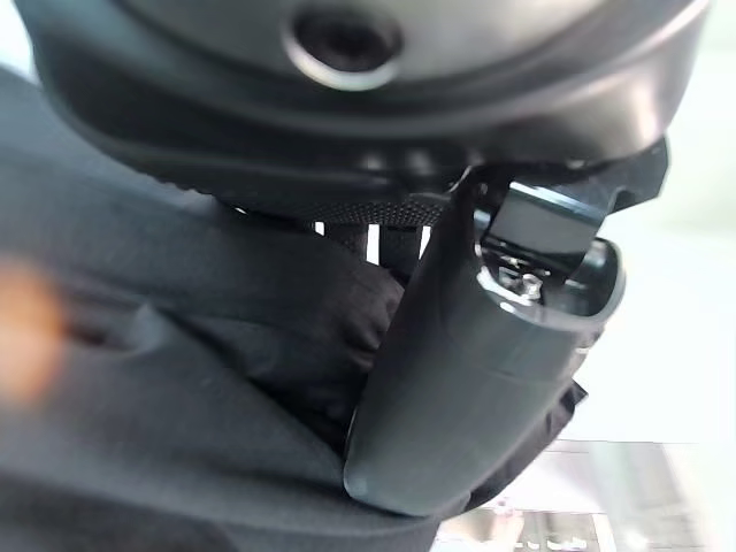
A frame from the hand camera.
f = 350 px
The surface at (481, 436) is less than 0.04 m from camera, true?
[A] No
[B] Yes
A
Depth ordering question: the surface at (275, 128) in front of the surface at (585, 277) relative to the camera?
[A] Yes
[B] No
A
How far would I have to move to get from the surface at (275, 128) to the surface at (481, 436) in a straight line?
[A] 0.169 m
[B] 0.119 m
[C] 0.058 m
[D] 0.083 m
D
